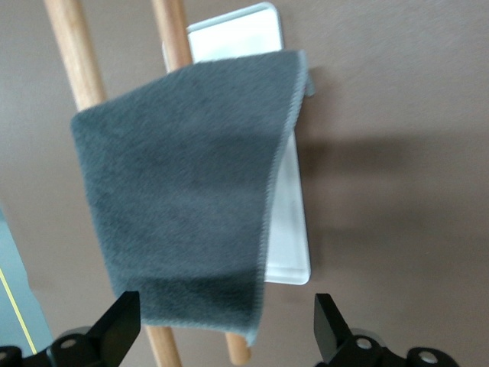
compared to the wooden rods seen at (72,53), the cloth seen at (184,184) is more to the right in this shot.
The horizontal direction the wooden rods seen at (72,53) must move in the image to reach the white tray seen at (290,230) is right.
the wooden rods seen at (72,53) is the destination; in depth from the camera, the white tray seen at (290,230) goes closer
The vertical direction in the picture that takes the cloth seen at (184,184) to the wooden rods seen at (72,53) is up.
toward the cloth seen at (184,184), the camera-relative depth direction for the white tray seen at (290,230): closer
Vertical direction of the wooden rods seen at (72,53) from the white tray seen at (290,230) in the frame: up
